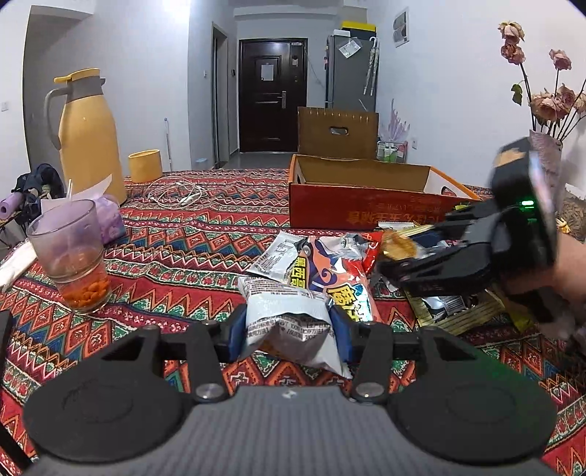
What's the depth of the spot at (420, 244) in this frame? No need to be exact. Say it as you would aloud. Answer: Eleven inches.
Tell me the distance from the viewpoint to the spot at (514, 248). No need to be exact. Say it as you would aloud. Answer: Five inches.
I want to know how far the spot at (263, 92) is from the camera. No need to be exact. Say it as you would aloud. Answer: One hundred sixty-six inches.
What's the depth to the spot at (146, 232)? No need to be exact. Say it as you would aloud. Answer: Fifteen inches.
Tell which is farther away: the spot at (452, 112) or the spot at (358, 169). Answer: The spot at (452, 112).
